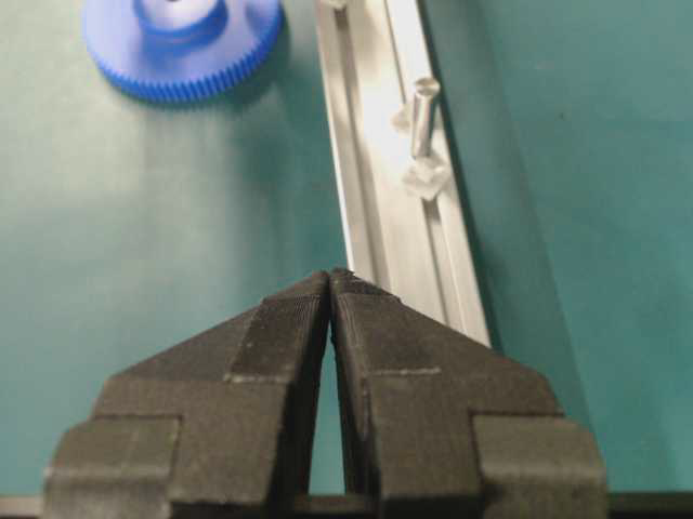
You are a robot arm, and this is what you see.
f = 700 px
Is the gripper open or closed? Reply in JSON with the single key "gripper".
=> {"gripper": "closed"}
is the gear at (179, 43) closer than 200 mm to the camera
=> no
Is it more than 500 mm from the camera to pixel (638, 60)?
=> no
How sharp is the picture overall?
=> Slightly soft and blurry
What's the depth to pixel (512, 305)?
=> Roughly 354 mm from the viewpoint.
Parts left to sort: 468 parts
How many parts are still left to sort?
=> 468 parts
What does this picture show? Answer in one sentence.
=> Dark gripper fingers point over a green surface that holds a silver metal rail with a small upright pin and a blue toothed gear.
